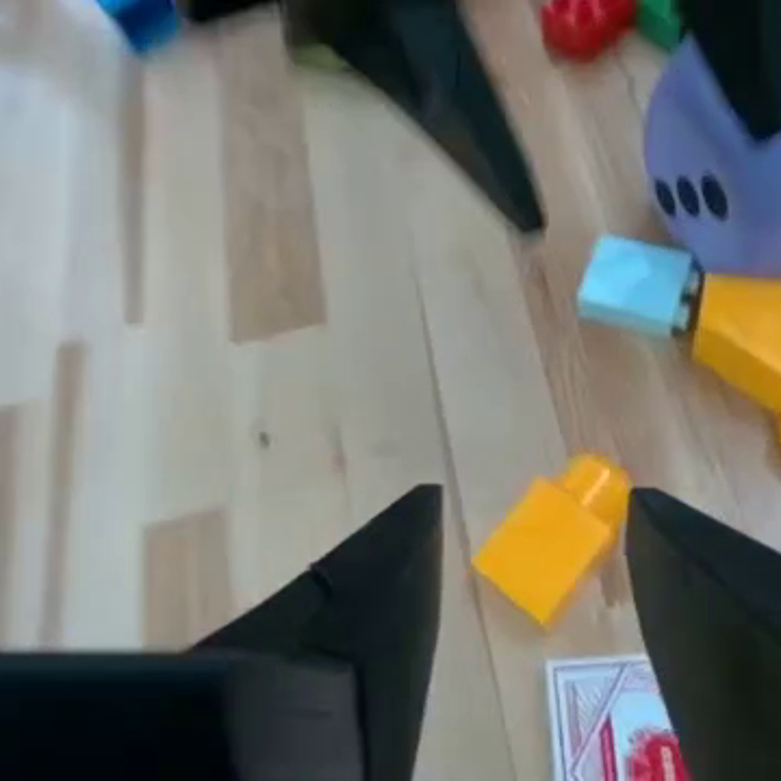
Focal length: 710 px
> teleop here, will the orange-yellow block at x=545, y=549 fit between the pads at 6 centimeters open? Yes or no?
Yes.
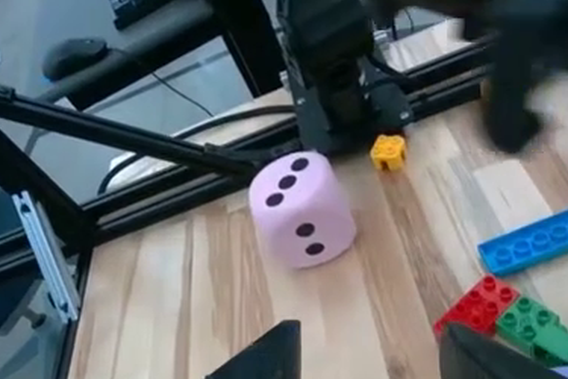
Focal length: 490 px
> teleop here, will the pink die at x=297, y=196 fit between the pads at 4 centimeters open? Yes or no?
No.
